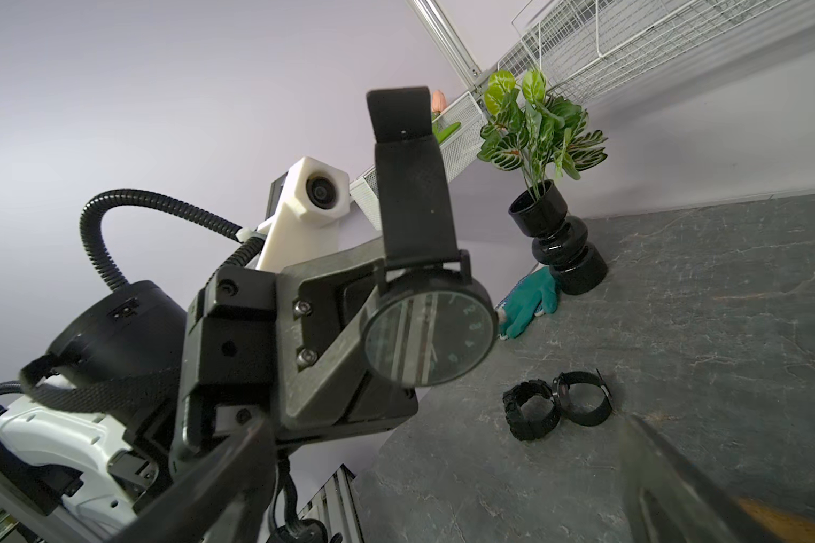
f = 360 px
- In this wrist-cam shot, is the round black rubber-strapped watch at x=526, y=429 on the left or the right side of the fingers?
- right
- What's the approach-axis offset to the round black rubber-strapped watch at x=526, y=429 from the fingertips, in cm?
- 24.2 centimeters
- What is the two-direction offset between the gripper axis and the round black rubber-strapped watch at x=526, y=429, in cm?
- right 10.5 centimeters, down 31.9 centimeters
